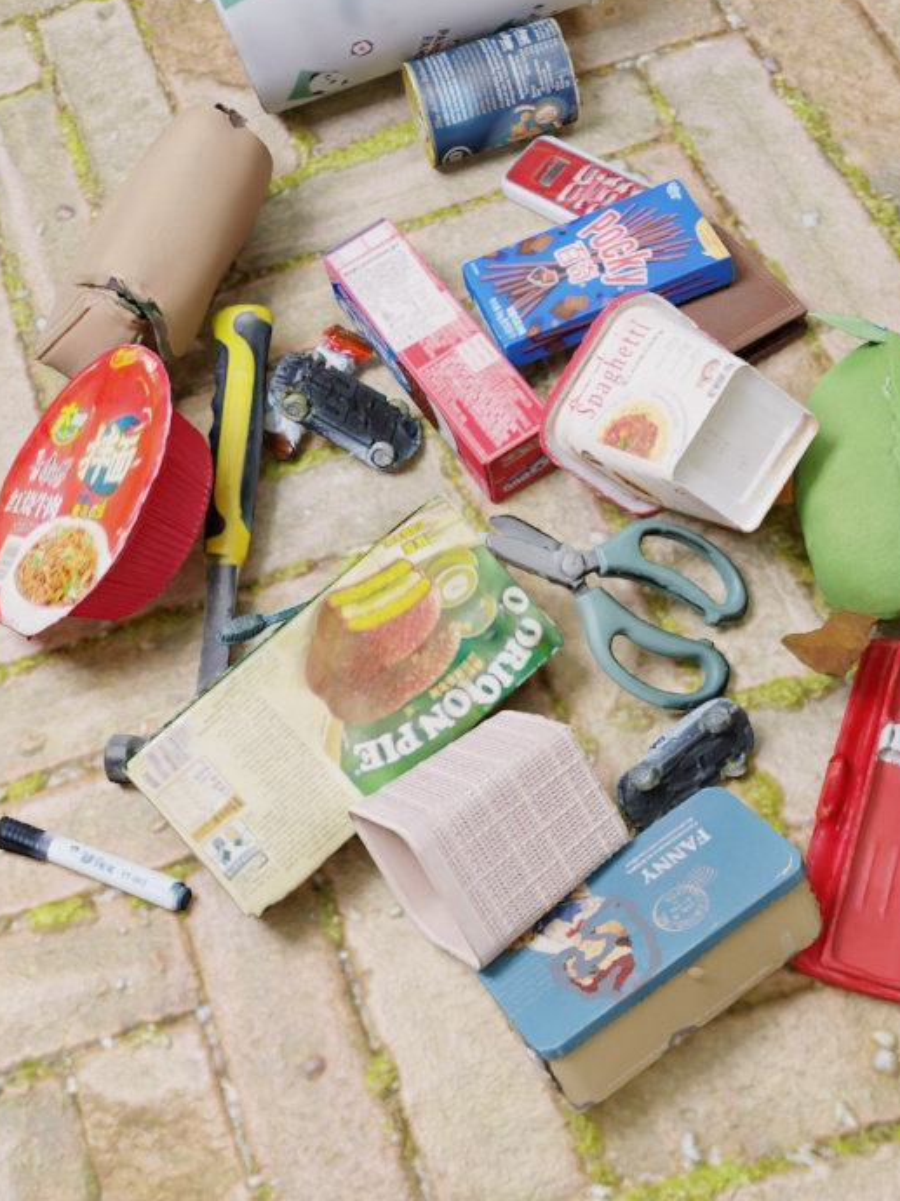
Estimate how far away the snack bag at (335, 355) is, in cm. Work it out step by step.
Opposite edges: (357, 333), (267, 450)
True size ≈ 9.8 cm
Apparent size = √((357 − 267)² + (450 − 333)²) = 148 px
Focal length ≈ 1600 px
Distance from the camera = focal length × true size / apparent size = 1600 × 9.8 / 148 = 105.9 cm
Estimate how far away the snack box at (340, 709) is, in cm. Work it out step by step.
Opposite edges: (187, 845), (500, 560)
True size ≈ 24.2 cm
Apparent size = √((500 − 187)² + (845 − 560)²) = 423 px
Distance from the camera = focal length × true size / apparent size = 1600 × 24.2 / 423 = 91.5 cm
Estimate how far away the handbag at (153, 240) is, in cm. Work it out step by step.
Opposite edges: (204, 106), (68, 378)
True size ≈ 20.5 cm
Apparent size = √((204 − 68)² + (378 − 106)²) = 304 px
Distance from the camera = focal length × true size / apparent size = 1600 × 20.5 / 304 = 107.9 cm
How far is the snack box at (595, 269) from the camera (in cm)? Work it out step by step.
Opposite edges: (483, 319), (712, 226)
True size ≈ 16.1 cm
Apparent size = √((712 − 483)² + (319 − 226)²) = 247 px
Distance from the camera = focal length × true size / apparent size = 1600 × 16.1 / 247 = 104.3 cm
